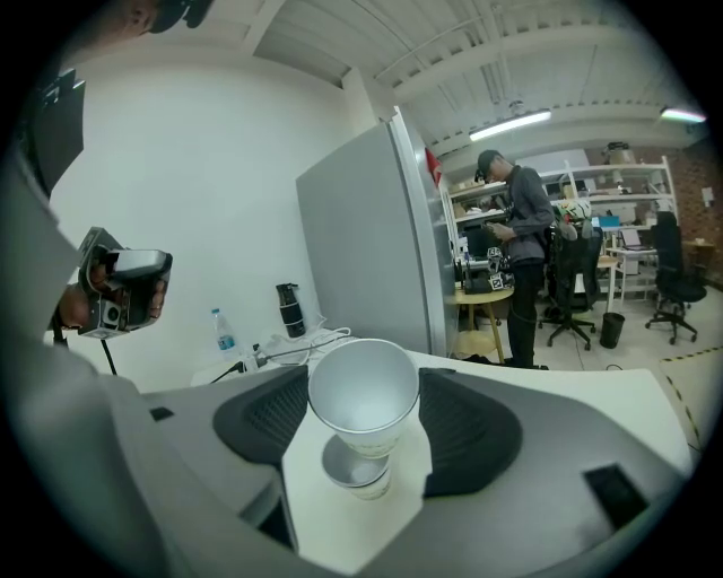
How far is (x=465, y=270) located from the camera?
210.9 centimetres

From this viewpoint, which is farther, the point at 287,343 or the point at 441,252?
the point at 287,343

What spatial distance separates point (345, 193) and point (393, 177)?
194 millimetres

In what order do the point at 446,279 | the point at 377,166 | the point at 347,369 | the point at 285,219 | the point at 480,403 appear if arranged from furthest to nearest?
the point at 285,219
the point at 446,279
the point at 377,166
the point at 347,369
the point at 480,403

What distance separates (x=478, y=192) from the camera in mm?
2360

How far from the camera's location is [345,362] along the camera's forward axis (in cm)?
11.2

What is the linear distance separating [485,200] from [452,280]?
309.2cm

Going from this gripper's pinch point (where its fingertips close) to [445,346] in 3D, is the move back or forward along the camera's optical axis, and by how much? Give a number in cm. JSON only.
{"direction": "forward", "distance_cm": 38.6}

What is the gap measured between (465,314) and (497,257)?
1111 mm

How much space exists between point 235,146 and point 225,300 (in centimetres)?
76.5

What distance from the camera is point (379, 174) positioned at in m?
0.495

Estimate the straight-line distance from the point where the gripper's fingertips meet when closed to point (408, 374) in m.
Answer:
0.038

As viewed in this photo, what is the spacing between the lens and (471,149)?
7.728 ft

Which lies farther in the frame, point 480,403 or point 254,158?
point 254,158

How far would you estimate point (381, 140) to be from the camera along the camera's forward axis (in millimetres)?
457

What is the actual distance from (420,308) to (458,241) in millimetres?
2661

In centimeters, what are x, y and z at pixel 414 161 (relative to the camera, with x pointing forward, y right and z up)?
(41.6, 15.1, 35.5)

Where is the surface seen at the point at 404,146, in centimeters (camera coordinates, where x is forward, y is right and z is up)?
(41.5, 12.9, 41.3)

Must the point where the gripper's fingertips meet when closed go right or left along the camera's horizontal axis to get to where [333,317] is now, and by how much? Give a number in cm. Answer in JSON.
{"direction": "left", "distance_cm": 12.2}

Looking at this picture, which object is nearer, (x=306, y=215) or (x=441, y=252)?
(x=441, y=252)

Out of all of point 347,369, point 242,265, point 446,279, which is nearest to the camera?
point 347,369

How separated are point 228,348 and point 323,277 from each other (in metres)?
0.500

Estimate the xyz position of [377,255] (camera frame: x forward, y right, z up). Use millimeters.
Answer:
(570, 55, 99)

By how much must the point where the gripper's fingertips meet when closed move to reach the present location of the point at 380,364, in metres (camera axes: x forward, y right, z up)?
(0.005, 0.020, -0.002)

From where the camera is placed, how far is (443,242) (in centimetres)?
57.5

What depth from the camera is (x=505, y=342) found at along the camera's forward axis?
1.366m

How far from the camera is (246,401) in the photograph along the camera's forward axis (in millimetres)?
49
